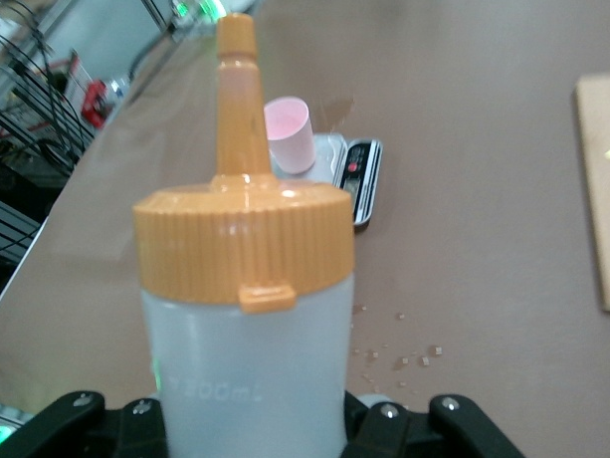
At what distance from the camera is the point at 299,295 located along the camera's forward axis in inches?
3.10

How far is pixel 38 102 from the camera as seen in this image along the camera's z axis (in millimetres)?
1287

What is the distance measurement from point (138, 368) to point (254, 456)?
19.81 inches

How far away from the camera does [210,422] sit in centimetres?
8.4

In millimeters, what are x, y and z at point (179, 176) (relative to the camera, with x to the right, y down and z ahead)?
(-224, -93, 685)

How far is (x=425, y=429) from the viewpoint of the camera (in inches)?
4.04

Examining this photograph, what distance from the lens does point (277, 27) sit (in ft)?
2.757

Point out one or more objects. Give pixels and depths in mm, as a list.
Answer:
- sauce bottle (245, 321): 77 mm

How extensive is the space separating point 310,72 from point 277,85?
69 mm

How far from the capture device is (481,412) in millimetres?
99

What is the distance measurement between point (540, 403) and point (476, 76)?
48.0 centimetres

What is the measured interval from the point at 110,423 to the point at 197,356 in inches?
1.83

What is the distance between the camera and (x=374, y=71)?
0.685 meters

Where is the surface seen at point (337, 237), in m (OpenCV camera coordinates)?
(0.007, 0.002, 0.083)

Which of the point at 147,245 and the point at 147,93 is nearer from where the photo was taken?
the point at 147,245

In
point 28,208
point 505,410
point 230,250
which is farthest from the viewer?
point 28,208

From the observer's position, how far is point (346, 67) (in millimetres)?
710

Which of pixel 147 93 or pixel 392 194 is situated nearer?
pixel 392 194
